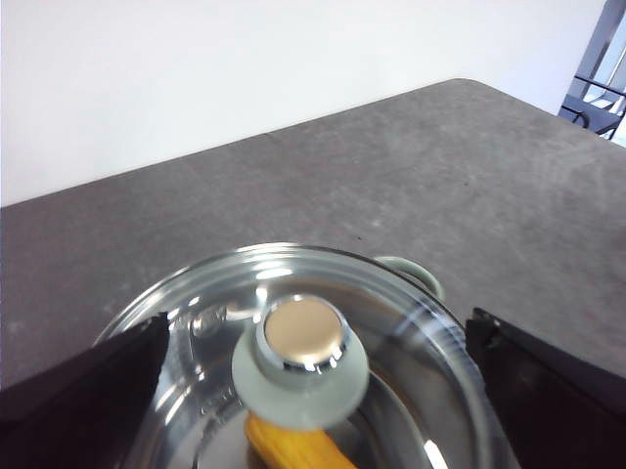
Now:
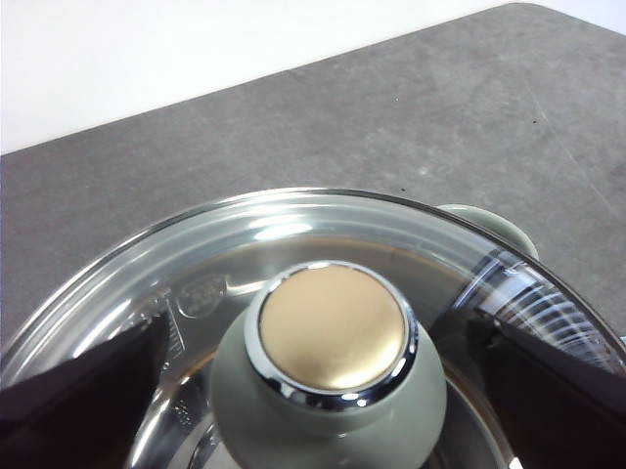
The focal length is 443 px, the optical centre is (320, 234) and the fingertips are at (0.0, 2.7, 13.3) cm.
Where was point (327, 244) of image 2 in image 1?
[301, 284]
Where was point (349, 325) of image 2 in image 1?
[314, 332]
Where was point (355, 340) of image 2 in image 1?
[315, 338]
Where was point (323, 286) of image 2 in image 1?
[300, 310]
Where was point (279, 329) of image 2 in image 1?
[275, 332]
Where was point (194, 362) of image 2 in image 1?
[205, 367]
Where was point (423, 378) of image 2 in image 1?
[353, 364]
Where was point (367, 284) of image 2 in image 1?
[324, 310]
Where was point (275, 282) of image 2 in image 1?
[272, 307]
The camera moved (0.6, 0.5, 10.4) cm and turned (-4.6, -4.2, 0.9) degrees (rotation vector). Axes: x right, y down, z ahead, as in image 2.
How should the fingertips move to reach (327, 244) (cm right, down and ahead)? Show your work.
Match in image 1: (301, 284)
Lens distortion: small
Without the rotation = (301, 284) rotated by (4.6, 4.2, -0.9) degrees = (334, 248)
Disparity in x = 334 - 327 = 7 px, too small to triangulate
Estimated depth ~ 24.0 cm
Right of the camera = (x - centre x) * depth / focal length = (327 - 320) * 24.0 / 443 = 0.4 cm
Down from the camera = (y - centre y) * depth / focal length = (244 - 234) * 24.0 / 443 = 0.5 cm
Offset = (right, down, depth) - fingertips = (0.4, 0.5, 24.0) - (0.0, 2.7, 13.3) = (0.4, -2.2, 10.7) cm
Between the fingers? no
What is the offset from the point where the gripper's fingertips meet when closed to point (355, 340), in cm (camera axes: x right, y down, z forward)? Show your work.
Match in image 1: (315, 338)
Lens distortion: small
Without the rotation = (315, 338) rotated by (4.6, 4.2, -0.9) degrees = (349, 301)
Disparity in y = 301 - 340 = -39 px
Pixels from centre = 301 - 234 = 67 px
Depth = (focal length * move down - pixels from centre * move ahead) / disparity = (443 * 0.5 - 67 * 10.4) / (-39) = (221.5 - 696.8) / (-39) = -475.3 / (-39) = 12.2 cm
Right of the camera = (x - centre x) * depth / focal length = (355 - 320) * 12.2 / 443 = 1.0 cm
Down from the camera = (y - centre y) * depth / focal length = (340 - 234) * 12.2 / 443 = 2.9 cm
Offset = (right, down, depth) - fingertips = (1.0, 2.9, 12.2) - (0.0, 2.7, 13.3) = (1.0, 0.2, -1.1) cm
Between the fingers? yes
